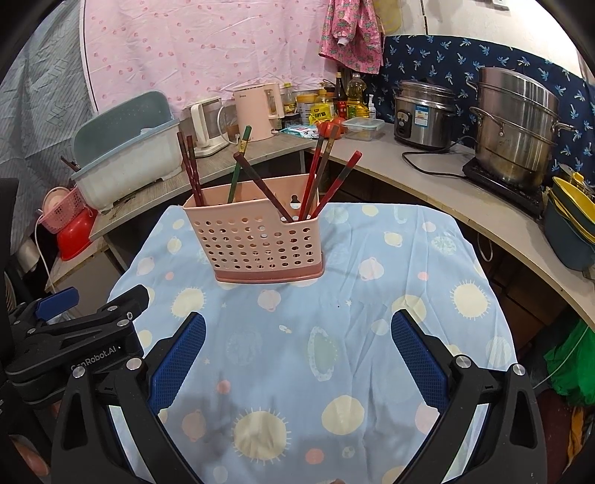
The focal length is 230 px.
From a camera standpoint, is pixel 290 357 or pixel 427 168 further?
pixel 427 168

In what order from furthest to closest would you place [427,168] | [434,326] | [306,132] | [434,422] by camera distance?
[306,132], [427,168], [434,326], [434,422]

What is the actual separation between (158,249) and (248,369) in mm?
359

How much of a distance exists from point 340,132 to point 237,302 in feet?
2.543

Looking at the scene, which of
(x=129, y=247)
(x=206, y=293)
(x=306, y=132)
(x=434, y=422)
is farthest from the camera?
(x=306, y=132)

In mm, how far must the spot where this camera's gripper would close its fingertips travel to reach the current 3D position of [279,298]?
215

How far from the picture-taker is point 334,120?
857mm

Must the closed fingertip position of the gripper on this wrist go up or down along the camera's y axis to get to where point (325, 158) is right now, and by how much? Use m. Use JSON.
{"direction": "up", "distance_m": 0.157}

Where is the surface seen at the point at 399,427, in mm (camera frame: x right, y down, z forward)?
(110, 193, 179)

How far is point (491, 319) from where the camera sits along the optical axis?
0.240 meters

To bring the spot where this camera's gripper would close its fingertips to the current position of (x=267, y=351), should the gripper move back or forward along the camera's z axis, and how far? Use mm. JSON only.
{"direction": "forward", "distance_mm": 147}

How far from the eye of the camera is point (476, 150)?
0.504 m

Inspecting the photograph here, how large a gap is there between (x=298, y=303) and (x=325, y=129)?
0.249m

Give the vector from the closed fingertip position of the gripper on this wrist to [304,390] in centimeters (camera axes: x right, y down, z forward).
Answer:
(0.5, 12.6, 10.4)

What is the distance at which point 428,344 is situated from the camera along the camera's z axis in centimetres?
7.1

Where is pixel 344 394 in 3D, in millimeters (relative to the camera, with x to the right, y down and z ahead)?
(51, 163, 223)

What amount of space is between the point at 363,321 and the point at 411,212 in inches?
10.71

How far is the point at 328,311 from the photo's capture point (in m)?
0.313

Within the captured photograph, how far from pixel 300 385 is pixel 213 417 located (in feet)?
0.380

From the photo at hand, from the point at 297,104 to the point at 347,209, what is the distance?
823mm

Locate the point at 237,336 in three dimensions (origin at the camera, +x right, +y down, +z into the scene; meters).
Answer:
(-0.085, 0.118, 0.297)

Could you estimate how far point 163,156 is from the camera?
592mm

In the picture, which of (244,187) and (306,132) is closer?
(244,187)

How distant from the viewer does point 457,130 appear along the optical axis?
776 mm

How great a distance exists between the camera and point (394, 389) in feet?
0.704

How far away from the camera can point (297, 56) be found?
0.868m

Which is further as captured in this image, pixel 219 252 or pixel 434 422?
pixel 219 252
